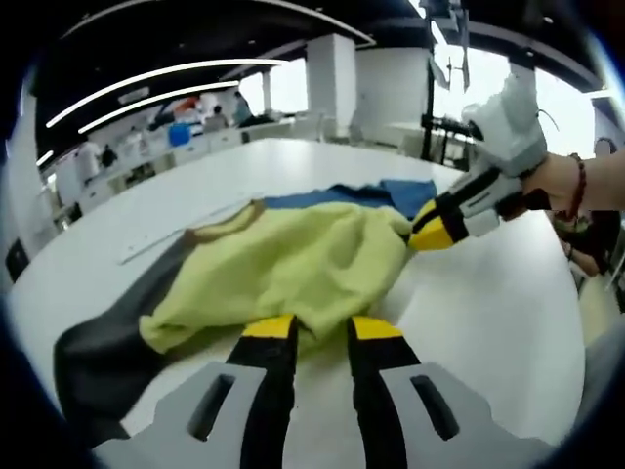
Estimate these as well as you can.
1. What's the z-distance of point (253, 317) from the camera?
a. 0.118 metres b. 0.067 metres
a
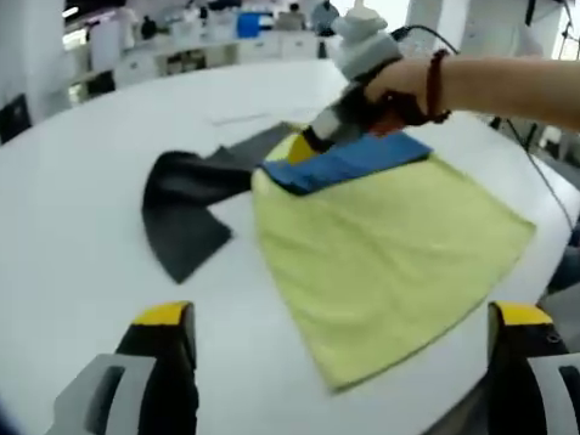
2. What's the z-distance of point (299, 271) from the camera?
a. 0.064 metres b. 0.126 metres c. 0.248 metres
c
